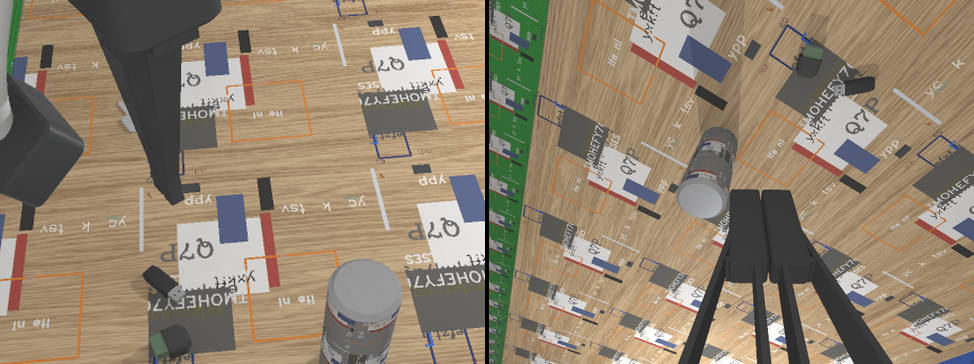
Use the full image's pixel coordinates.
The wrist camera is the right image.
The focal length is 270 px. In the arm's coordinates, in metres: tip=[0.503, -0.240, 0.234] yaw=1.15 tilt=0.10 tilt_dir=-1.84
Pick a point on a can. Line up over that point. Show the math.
Can: pixel (709, 174)
Spot straight below the gripper: (765, 57)
Offset right in the picture ≈ -0.048 m
Offset up in the picture ≈ -0.088 m
Picture right, in the arm's axes = (cos(yaw), sin(yaw)) = (cos(1.15), sin(1.15)) = (0.408, 0.913)
Picture up, in the arm's axes = (-sin(yaw), cos(yaw)) = (-0.913, 0.408)
Move = offset right × picture right + offset up × picture up = -0.048 × (0.408, 0.913) + (-0.088) × (-0.913, 0.408) = (0.061, -0.080) m
New position = tip + move = (0.503, -0.240) + (0.061, -0.080) = (0.564, -0.320) m
Length of the move = √(0.061² + (-0.080)²) = 0.101 m
Lined up before moving (within 0.02 m)? 0.101 ≥ 0.02, so no
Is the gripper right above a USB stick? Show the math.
USB stick: pixel (855, 86)
Spot straight below the gripper: (765, 57)
Offset right in the picture ≈ 0.106 m
Offset up in the picture ≈ -0.027 m
Picture right, in the arm's axes = (cos(yaw), sin(yaw)) = (cos(1.15), sin(1.15)) = (0.408, 0.913)
Picture up, in the arm's axes = (-sin(yaw), cos(yaw)) = (-0.913, 0.408)
Move = offset right × picture right + offset up × picture up = 0.106 × (0.408, 0.913) + (-0.027) × (-0.913, 0.408) = (0.068, 0.086) m
New position = tip + move = (0.503, -0.240) + (0.068, 0.086) = (0.571, -0.154) m
Length of the move = √(0.068² + 0.086²) = 0.110 m
Lined up (within 0.02 m)? 0.110 ≥ 0.02, so no
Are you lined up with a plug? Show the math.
Plug: pixel (809, 61)
Spot straight below the gripper: (765, 57)
Offset right in the picture ≈ 0.048 m
Offset up in the picture ≈ 0.000 m
Picture right, in the arm's axes = (cos(yaw), sin(yaw)) = (cos(1.15), sin(1.15)) = (0.408, 0.913)
Picture up, in the arm's axes = (-sin(yaw), cos(yaw)) = (-0.913, 0.408)
Move = offset right × picture right + offset up × picture up = 0.048 × (0.408, 0.913) + 0.000 × (-0.913, 0.408) = (0.020, 0.044) m
New position = tip + move = (0.503, -0.240) + (0.020, 0.044) = (0.523, -0.196) m
Length of the move = √(0.020² + 0.044²) = 0.048 m
Lined up (within 0.02 m)? 0.048 ≥ 0.02, so no
